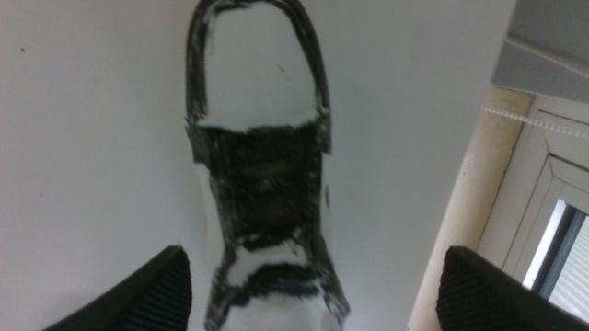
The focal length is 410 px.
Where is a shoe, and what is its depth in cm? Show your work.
Pixel: (262, 175)
Endpoints: (199, 172), (322, 160)
Apparent size = √((322 − 199)² + (172 − 160)²) = 124 px
Actual size ≈ 4.1 cm
Distance = focal length × actual size / apparent size = 410 × 4.1 / 124 = 13.6 cm
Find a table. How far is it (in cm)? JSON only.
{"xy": [83, 138], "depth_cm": 16.6}
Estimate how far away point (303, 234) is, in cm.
12.9
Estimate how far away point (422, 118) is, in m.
0.178
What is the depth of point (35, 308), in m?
0.183
